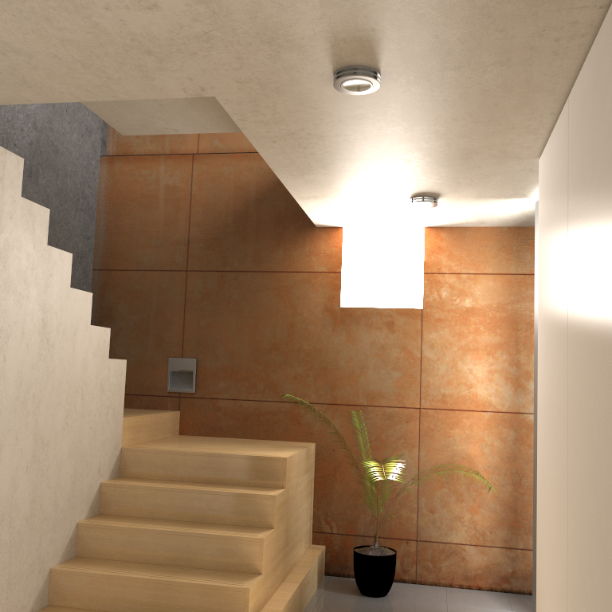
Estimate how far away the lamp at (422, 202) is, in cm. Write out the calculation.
Edges: (410, 200), (438, 201)
True size ≈ 17.1 cm
Apparent size = √((438 - 410)² + (201 - 200)²) = 28 px
Focal length ≈ 710 px
Depth = focal length × true size / apparent size = 710 × 17.1 / 28 = 433.6 cm
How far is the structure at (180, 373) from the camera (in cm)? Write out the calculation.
Edges: (181, 357), (181, 392)
True size ≈ 26.8 cm
Apparent size = 392 - 357 = 35 px
Depth = focal length × true size / apparent size = 710 × 26.8 / 35 = 543.7 cm
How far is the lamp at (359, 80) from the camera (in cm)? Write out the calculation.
Edges: (333, 80), (380, 80)
True size ≈ 17.4 cm
Apparent size = 380 - 333 = 47 px
Depth = focal length × true size / apparent size = 710 × 17.4 / 47 = 262.9 cm
